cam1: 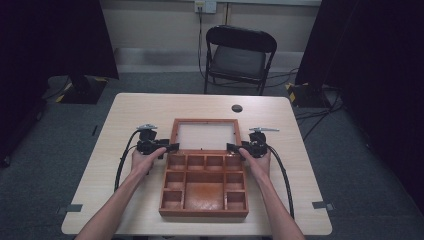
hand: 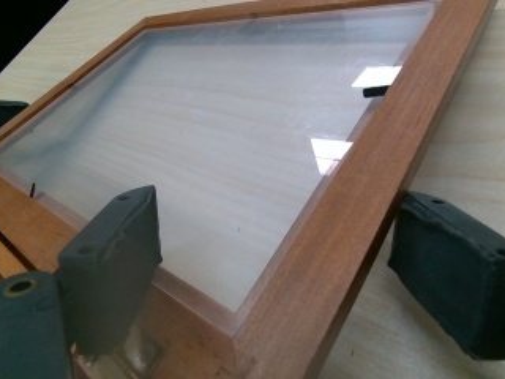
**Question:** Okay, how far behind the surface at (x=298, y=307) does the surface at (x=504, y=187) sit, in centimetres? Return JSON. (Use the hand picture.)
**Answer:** {"answer_cm": 4.6}

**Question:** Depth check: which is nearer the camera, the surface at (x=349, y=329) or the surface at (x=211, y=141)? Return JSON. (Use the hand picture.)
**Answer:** {"answer": "surface at (x=349, y=329)"}

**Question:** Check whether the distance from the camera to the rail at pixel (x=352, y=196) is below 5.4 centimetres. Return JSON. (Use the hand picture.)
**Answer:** {"answer": false}

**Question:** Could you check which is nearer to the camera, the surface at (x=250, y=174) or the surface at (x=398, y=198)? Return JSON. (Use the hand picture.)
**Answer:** {"answer": "surface at (x=398, y=198)"}

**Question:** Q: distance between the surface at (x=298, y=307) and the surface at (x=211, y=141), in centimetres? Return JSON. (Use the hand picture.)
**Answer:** {"answer_cm": 13.4}

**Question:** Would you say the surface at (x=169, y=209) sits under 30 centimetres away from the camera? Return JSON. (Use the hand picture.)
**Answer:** {"answer": true}

